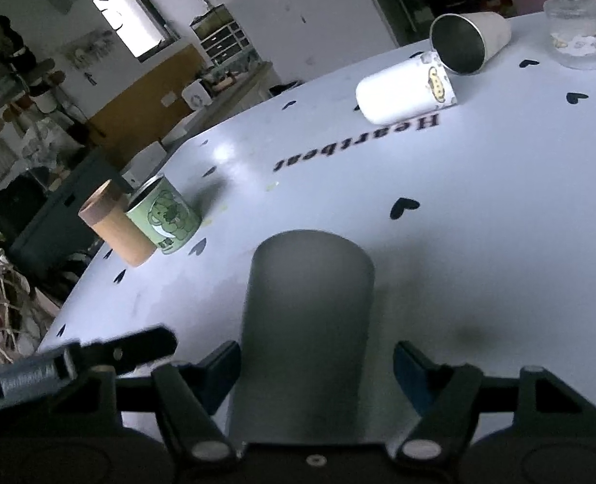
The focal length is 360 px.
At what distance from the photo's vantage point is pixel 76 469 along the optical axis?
0.140ft

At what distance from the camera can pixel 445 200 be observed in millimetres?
242

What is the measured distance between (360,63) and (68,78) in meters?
2.26

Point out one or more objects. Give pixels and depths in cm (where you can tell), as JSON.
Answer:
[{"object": "metal-lined cup", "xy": [466, 41], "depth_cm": 33.1}, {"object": "glass", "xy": [575, 26]}, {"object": "brown tube", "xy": [116, 229], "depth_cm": 43.7}, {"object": "grey cup", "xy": [307, 324]}, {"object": "white cup", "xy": [403, 89], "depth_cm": 32.0}, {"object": "green tin", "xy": [164, 217], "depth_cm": 41.0}]

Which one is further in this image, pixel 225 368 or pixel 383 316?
pixel 383 316

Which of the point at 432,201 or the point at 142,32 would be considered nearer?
the point at 432,201

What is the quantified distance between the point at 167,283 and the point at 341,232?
0.702 feet

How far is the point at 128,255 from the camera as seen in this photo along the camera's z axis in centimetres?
46.3

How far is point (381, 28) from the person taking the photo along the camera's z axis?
230.2cm

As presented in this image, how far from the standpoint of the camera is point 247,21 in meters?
2.57

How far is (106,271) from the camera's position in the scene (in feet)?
1.80

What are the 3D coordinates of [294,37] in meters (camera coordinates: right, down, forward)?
(-0.052, -1.651, 2.578)

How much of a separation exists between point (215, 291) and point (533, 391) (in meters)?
0.29

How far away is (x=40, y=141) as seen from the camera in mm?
1636

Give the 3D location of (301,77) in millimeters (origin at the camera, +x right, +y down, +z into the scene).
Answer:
(19, -1396, 2841)

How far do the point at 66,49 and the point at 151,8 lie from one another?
109.4cm

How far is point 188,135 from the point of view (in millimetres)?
2043

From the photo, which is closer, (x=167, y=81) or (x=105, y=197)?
(x=105, y=197)
